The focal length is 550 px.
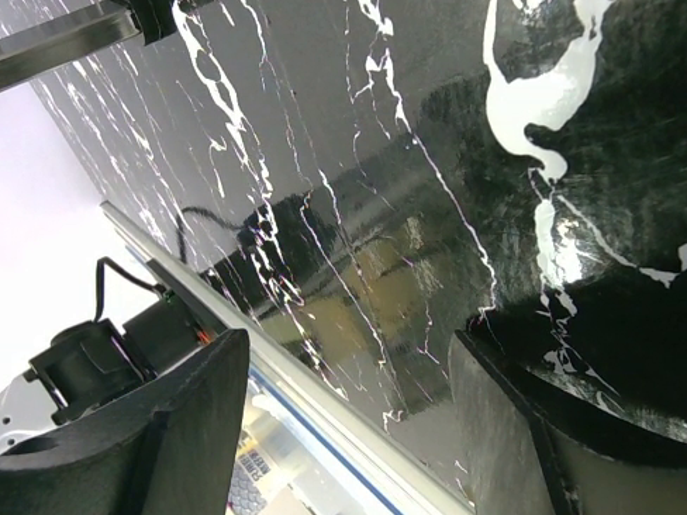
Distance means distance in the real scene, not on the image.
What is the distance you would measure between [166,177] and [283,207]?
15.8 cm

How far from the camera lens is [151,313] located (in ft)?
1.758

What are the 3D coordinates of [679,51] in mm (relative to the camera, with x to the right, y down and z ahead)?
(40, -25, 65)

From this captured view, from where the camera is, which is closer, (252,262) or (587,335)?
(587,335)

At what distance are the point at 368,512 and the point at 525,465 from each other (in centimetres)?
38.9

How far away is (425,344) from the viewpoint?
0.560 feet

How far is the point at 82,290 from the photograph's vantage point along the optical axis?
79.9cm

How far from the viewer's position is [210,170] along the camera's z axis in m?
0.251

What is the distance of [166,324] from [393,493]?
29.8 centimetres

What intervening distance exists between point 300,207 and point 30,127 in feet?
2.125

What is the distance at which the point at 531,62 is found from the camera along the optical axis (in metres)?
0.083

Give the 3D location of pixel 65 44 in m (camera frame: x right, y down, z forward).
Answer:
(-0.091, -0.069, 0.181)

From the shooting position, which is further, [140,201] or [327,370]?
[140,201]

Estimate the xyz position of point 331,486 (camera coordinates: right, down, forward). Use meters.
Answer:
(-0.011, 0.218, 0.519)

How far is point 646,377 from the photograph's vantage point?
0.101 m

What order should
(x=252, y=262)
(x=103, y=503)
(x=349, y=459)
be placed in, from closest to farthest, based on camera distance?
(x=103, y=503) < (x=252, y=262) < (x=349, y=459)

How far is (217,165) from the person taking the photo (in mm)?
237

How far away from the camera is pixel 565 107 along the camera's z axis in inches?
3.24

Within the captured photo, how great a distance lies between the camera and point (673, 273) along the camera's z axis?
0.083 meters

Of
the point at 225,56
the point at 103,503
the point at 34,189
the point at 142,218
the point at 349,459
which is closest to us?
the point at 103,503

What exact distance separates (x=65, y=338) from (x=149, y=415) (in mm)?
470

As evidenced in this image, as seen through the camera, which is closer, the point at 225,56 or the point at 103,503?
the point at 103,503

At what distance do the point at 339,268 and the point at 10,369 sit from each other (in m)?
0.768
